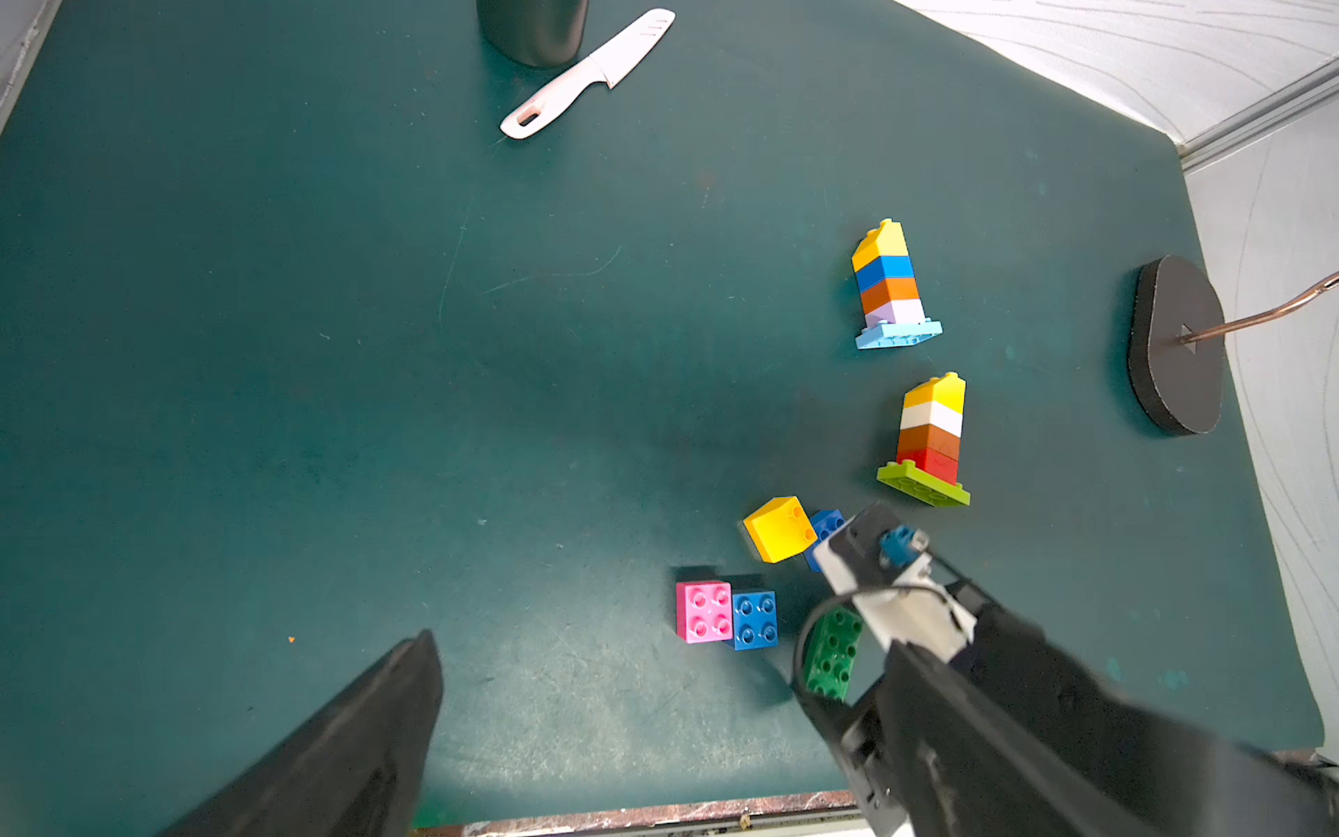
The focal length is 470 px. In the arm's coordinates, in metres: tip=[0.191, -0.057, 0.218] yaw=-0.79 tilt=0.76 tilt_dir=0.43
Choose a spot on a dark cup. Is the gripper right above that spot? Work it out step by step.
Dark cup: at (532, 29)
Going straight down, the gripper lands at: (557, 576)
Gap right in the image ≈ -0.038 m
Gap up in the image ≈ 0.343 m
Image right, in the arm's axes = (cos(yaw), sin(yaw)) = (cos(-0.79), sin(-0.79)) = (0.704, -0.710)
Image up, in the arm's axes = (-sin(yaw), cos(yaw)) = (0.710, 0.704)
Move = gap right × image right + gap up × image up = -0.038 × (0.704, -0.710) + 0.343 × (0.710, 0.704) = (0.217, 0.268) m
Goal = tip + move = (0.191, -0.057) + (0.217, 0.268) = (0.408, 0.211) m
Length of the move = √(0.217² + 0.268²) = 0.345 m
Lined up (within 0.02 m)? 0.345 ≥ 0.02, so no
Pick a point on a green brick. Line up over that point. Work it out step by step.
Green brick: at (834, 652)
Going straight down, the gripper lands at: (557, 576)
Gap right in the image ≈ 0.157 m
Gap up in the image ≈ -0.040 m
Image right, in the arm's axes = (cos(yaw), sin(yaw)) = (cos(-0.79), sin(-0.79)) = (0.704, -0.710)
Image up, in the arm's axes = (-sin(yaw), cos(yaw)) = (0.710, 0.704)
Move = gap right × image right + gap up × image up = 0.157 × (0.704, -0.710) + (-0.040) × (0.710, 0.704) = (0.082, -0.140) m
Goal = tip + move = (0.191, -0.057) + (0.082, -0.140) = (0.273, -0.197) m
Length of the move = √(0.082² + (-0.140)²) = 0.162 m
Lined up before the move (within 0.02 m)? 0.162 ≥ 0.02, so no
